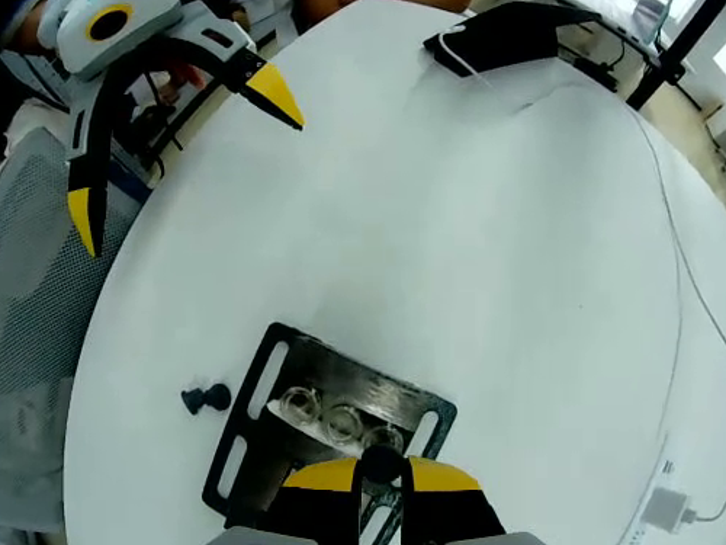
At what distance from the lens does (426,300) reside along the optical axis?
206 mm

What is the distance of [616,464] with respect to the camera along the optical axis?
160mm

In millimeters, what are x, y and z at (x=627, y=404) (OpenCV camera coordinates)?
(234, 107, 176)

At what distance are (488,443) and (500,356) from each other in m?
0.06

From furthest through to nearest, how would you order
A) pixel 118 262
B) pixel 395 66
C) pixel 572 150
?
pixel 395 66
pixel 572 150
pixel 118 262

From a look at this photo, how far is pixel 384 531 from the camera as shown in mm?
151

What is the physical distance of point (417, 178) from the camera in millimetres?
235

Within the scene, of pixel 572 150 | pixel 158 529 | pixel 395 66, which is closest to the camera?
pixel 158 529

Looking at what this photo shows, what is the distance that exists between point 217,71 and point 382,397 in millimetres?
219

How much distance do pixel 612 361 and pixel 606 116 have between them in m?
0.33

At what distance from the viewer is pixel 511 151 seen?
0.25 m

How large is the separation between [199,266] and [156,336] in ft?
0.22

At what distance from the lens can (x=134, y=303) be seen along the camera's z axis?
209mm

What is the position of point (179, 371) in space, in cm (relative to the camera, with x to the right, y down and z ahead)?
(-13.9, 6.9, 19.2)

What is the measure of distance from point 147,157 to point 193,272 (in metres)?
1.32

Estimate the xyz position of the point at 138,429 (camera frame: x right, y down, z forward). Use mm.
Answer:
(-187, 119, 177)

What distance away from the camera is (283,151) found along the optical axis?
0.807 ft

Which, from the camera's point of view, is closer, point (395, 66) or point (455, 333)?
point (455, 333)

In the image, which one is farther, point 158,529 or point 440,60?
point 440,60

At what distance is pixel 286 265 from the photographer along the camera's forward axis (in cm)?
21.4

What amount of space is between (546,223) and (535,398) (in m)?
0.14

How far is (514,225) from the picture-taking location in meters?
0.22

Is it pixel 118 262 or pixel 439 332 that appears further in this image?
pixel 118 262
